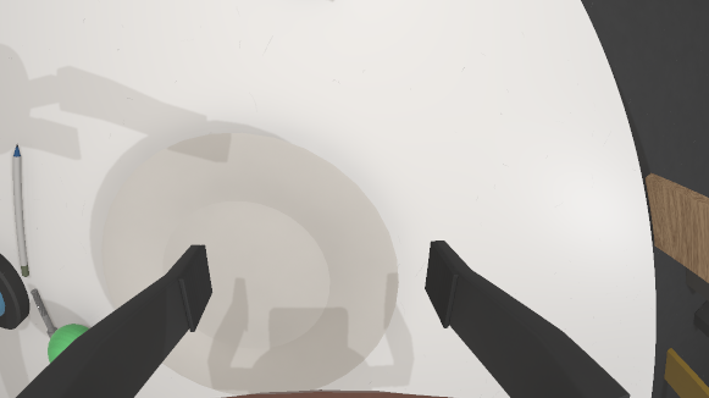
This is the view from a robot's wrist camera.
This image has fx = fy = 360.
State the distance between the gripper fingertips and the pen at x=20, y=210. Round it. 28 centimetres
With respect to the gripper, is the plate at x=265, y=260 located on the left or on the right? left
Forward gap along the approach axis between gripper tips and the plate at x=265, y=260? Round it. 10 centimetres
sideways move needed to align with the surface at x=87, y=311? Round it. left: 21 centimetres
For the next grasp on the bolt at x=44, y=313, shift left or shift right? left
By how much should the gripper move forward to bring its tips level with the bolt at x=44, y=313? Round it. 10 centimetres
